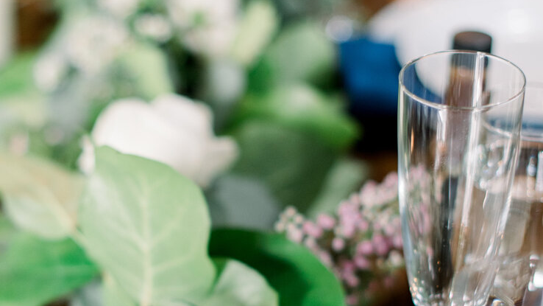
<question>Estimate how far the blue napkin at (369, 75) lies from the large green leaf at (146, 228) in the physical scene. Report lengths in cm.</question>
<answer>The distance is about 39.3 cm.</answer>
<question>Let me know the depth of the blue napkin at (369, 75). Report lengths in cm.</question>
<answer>Approximately 111.9 cm.</answer>
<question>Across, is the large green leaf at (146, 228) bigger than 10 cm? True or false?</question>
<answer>False</answer>
